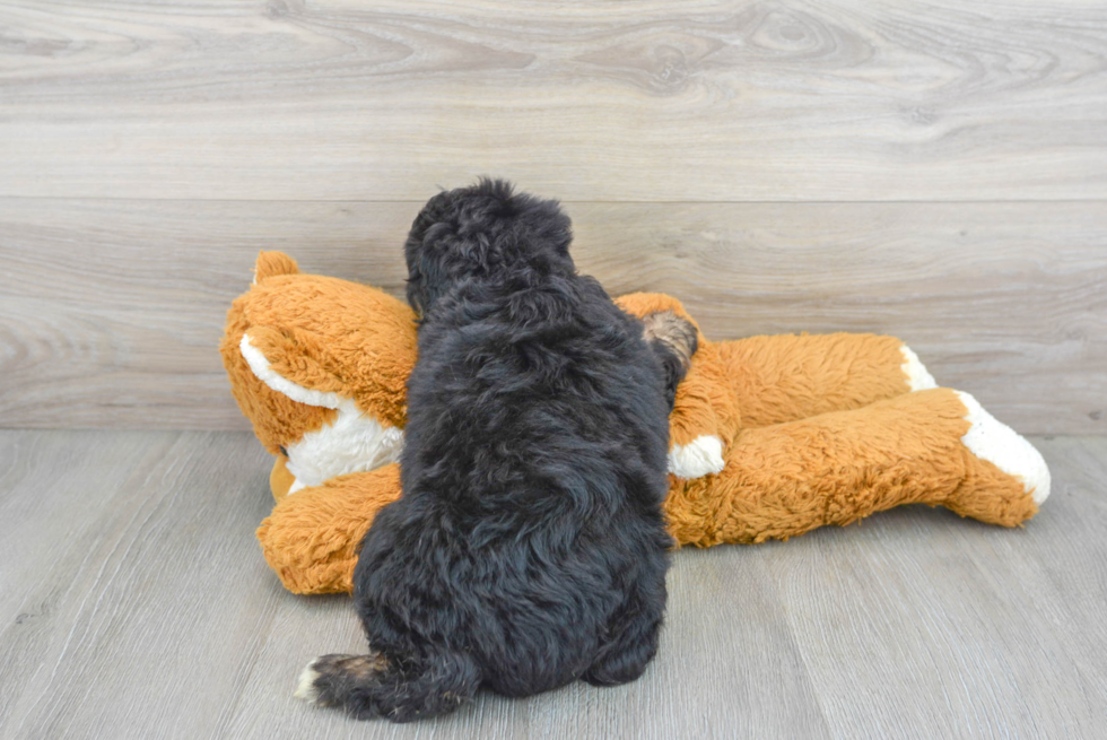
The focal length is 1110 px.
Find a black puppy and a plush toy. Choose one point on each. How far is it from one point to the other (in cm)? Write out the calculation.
Black puppy: at (514, 473), depth ≈ 71.7 cm
Plush toy: at (723, 427), depth ≈ 88.6 cm
Difference across the image ≈ 16.2 cm
Depth difference = 88.6 - 71.7 = 16.9 cm
Distance = √(difference across the image² + depth difference²) = √(16.2² + 16.9²) = 23.4 cm
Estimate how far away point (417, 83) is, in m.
0.95
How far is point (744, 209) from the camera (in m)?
0.99
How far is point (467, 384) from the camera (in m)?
0.75
